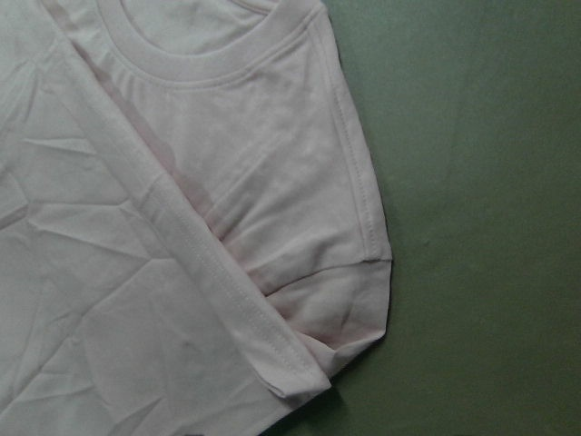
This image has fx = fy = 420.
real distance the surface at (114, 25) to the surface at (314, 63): 14cm.
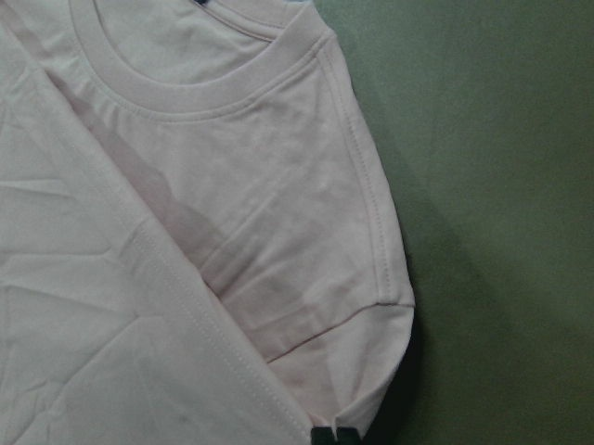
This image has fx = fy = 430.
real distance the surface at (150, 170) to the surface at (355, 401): 16cm.
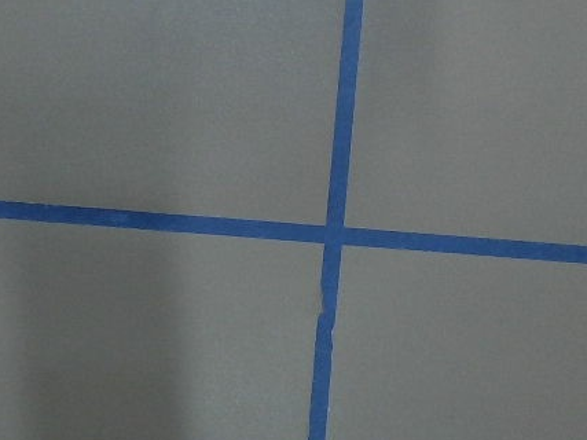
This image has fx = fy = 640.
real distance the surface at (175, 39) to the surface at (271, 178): 9cm.
